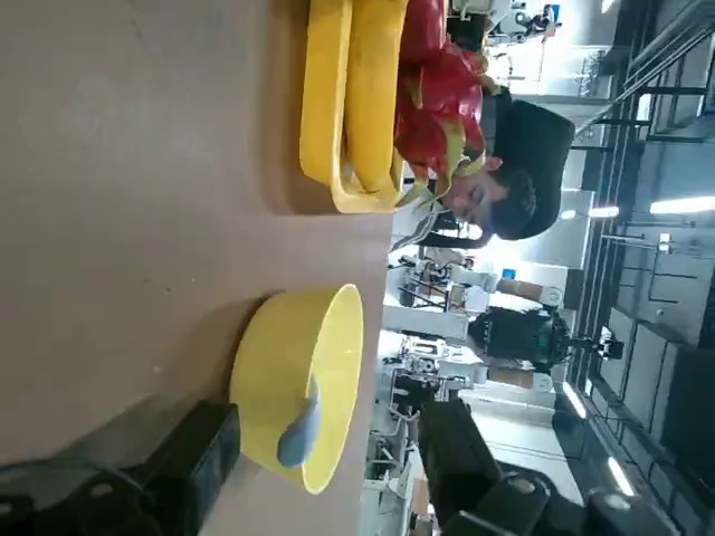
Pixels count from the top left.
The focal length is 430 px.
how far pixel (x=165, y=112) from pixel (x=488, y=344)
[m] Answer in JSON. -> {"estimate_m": 2.091}
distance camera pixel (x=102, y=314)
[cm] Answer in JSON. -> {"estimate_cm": 13.8}
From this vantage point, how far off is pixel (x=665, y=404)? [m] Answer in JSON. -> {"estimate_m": 4.944}
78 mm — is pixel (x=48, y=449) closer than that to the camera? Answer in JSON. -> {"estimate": false}
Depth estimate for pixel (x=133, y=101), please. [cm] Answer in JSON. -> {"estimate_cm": 14.0}
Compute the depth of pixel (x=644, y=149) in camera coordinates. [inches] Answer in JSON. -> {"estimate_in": 227.2}
